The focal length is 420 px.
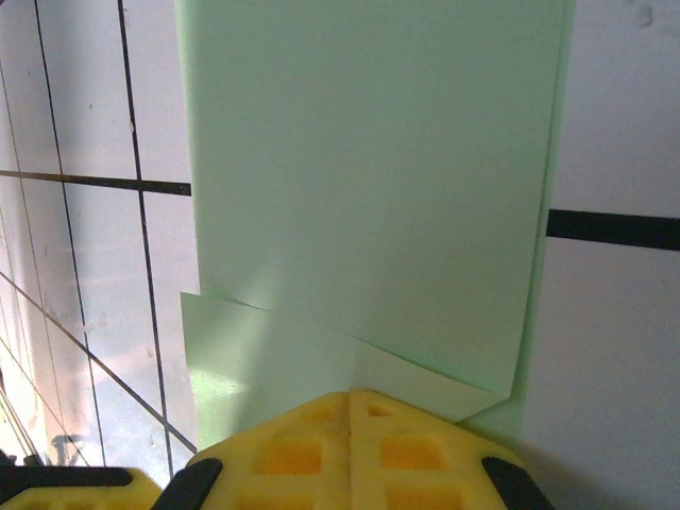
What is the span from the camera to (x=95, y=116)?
0.571 feet

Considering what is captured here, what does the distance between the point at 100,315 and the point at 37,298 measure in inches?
5.75

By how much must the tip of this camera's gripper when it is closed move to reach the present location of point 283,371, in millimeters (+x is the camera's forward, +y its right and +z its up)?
(18, -17, 5)

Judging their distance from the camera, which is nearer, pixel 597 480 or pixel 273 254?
pixel 597 480

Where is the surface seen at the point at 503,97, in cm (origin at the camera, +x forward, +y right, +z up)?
(6.2, 2.4, 2.4)

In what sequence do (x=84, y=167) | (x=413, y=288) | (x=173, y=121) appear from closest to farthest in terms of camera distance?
(x=413, y=288)
(x=173, y=121)
(x=84, y=167)

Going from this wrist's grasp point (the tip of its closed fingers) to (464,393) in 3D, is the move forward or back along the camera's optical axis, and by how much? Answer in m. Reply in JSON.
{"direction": "back", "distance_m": 0.018}

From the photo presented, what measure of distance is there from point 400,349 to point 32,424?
527 millimetres

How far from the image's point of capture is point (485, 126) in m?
0.07

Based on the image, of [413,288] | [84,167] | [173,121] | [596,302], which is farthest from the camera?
[84,167]

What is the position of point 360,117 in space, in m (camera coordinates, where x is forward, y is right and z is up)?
(0.080, 0.004, 0.027)

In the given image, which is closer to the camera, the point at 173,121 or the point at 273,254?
the point at 273,254

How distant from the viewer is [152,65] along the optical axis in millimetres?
133

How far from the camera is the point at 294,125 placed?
0.306ft

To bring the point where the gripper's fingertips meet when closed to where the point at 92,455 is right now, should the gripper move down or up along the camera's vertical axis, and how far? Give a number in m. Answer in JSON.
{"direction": "down", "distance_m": 0.098}

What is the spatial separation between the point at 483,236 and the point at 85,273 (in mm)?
219

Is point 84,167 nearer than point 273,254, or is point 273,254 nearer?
point 273,254

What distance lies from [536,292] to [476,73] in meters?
0.04

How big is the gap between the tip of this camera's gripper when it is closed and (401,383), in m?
0.02

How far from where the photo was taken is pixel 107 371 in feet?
0.73

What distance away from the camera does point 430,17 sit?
2.66 inches

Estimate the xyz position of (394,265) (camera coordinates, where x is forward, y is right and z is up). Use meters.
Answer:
(0.081, 0.011, -0.001)

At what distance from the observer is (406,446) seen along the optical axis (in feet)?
0.23

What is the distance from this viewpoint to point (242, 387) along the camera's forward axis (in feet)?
0.41

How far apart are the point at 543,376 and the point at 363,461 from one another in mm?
31

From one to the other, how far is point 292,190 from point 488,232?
47mm

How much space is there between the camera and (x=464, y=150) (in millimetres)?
67
